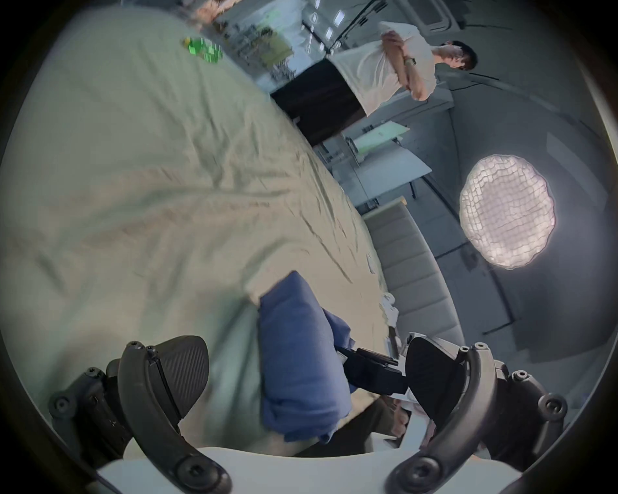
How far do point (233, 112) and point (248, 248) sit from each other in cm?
33.2

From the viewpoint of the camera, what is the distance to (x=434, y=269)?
91.9 centimetres

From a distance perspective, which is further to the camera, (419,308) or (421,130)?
(421,130)

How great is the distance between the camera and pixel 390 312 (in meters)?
0.822

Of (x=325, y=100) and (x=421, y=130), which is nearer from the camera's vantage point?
(x=325, y=100)

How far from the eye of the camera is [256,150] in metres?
0.340

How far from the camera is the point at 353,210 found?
1202 mm

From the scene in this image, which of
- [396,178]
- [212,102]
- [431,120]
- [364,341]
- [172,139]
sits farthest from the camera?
[431,120]

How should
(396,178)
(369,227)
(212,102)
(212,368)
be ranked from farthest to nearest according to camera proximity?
(396,178) → (369,227) → (212,102) → (212,368)

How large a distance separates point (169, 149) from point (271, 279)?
20.4 centimetres

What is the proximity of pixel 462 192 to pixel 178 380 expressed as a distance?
1.789m

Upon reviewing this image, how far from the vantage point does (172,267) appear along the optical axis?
0.407 feet

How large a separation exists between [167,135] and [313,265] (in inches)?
12.49

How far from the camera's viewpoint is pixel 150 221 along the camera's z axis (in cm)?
11.7

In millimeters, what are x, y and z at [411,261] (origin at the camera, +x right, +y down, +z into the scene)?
(634, 90, 1030)

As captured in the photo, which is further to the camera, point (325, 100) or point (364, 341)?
point (325, 100)

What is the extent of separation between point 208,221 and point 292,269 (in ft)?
0.479

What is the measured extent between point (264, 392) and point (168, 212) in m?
0.190

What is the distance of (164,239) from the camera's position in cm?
12.5

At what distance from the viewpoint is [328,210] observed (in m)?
0.627

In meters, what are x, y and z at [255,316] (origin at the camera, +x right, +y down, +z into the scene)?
(-0.055, 0.072, 0.178)

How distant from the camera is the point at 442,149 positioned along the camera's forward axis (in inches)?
222.07

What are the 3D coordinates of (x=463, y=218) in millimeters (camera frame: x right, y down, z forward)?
(1271, -238, 1169)
